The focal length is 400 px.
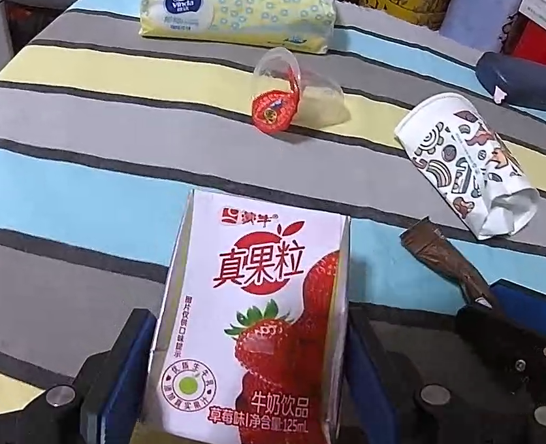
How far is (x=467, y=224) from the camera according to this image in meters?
0.190

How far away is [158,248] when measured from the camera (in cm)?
15.0

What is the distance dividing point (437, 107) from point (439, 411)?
177mm

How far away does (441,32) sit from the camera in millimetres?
906

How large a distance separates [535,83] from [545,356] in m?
0.291

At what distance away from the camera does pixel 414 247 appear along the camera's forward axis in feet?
0.562

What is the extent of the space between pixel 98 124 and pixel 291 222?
12.8cm

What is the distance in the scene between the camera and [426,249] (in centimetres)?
17.0

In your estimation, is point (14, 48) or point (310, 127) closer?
point (310, 127)

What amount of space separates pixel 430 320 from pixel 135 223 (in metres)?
0.128

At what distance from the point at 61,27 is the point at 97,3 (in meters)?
0.045

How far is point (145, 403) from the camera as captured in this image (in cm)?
8.7

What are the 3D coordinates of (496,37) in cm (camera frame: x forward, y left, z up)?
(79.4, -55.5, 44.3)

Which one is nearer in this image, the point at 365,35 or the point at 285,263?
the point at 285,263

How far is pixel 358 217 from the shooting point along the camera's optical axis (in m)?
0.181

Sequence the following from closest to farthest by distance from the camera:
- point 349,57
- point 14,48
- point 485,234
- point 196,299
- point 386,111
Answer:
point 196,299, point 485,234, point 386,111, point 349,57, point 14,48

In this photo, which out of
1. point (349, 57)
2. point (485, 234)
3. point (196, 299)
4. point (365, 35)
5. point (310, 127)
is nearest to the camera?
point (196, 299)

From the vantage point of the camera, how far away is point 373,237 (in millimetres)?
176

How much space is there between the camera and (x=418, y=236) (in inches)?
6.84

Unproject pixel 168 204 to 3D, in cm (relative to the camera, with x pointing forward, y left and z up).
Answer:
(16.4, 4.4, 0.7)

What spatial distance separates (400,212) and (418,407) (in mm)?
127

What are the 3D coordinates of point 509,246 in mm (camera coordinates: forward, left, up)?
(192, -130, -14)

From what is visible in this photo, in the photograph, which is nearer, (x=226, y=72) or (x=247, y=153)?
(x=247, y=153)
